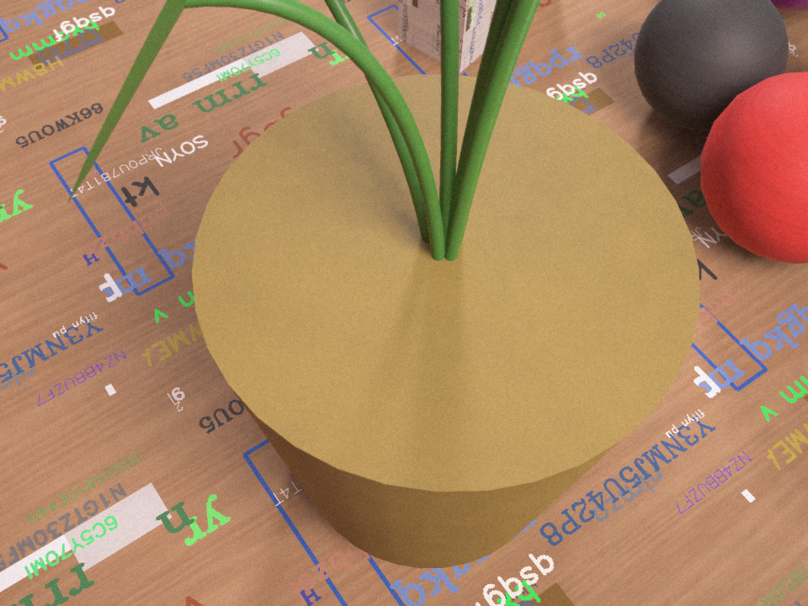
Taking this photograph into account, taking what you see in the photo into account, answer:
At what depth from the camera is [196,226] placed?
16.57 inches

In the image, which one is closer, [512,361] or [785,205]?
[512,361]

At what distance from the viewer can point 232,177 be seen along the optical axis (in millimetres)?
277

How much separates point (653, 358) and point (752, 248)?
0.566 ft

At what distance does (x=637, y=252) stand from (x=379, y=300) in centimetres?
7.3

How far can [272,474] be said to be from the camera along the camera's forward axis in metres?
0.360

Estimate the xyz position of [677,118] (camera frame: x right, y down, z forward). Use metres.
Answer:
(0.123, -0.083, 0.433)

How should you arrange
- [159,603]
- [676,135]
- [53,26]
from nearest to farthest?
[159,603] → [676,135] → [53,26]

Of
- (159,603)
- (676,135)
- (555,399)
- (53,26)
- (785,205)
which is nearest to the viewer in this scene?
(555,399)

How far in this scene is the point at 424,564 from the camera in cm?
33.3

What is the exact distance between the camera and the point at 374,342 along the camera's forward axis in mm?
248

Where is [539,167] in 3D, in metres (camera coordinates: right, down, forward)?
(0.039, -0.039, 0.281)

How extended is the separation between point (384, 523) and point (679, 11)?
0.867ft

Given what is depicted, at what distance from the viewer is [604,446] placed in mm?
234

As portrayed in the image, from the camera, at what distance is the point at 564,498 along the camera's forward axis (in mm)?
357

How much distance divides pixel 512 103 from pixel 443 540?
13.4 cm

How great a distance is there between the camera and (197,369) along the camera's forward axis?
38.3 centimetres

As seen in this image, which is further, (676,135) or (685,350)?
(676,135)

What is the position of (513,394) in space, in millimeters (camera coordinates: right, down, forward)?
(27, 23, 241)

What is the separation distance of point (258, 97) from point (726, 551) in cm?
28.9

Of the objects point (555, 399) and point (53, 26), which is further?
point (53, 26)

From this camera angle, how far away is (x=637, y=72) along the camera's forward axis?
0.438 metres

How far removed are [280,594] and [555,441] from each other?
0.146 meters
